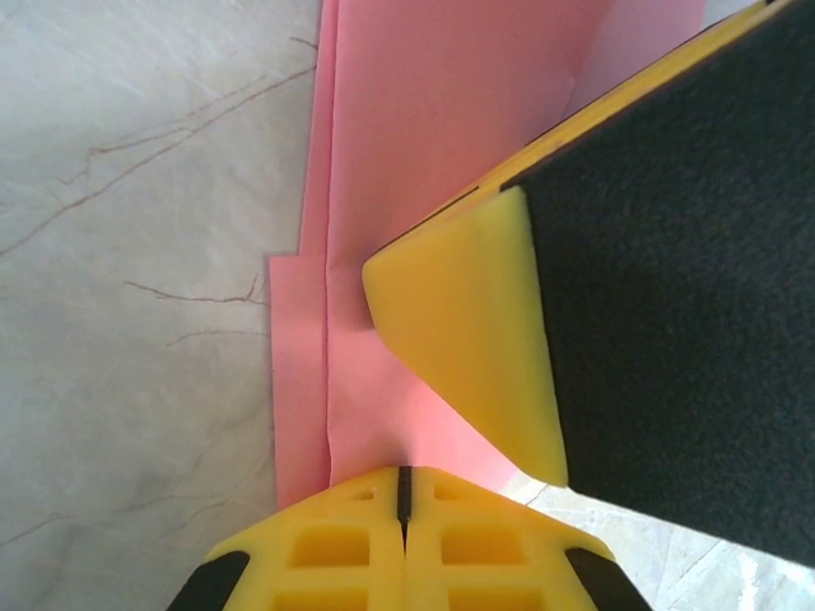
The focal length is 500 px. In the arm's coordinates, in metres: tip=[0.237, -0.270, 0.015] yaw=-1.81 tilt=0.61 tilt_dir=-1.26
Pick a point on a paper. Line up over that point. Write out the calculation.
Paper: pixel (420, 153)
Where the gripper would land: (397, 490)
Gap right in the picture ≈ 0.004 m
Gap up in the picture ≈ 0.063 m
Picture right, in the arm's axes = (cos(yaw), sin(yaw)) = (cos(-1.81), sin(-1.81)) = (-0.237, -0.972)
Picture up, in the arm's axes = (-sin(yaw), cos(yaw)) = (0.972, -0.237)
Move = gap right × picture right + gap up × picture up = 0.004 × (-0.237, -0.972) + 0.063 × (0.972, -0.237) = (0.060, -0.019) m
Goal = tip + move = (0.237, -0.270) + (0.060, -0.019) = (0.297, -0.289) m
Distance to move = √(0.060² + (-0.019)²) = 0.063 m
Lined up to begin with (within 0.02 m)? 0.063 ≥ 0.02, so no
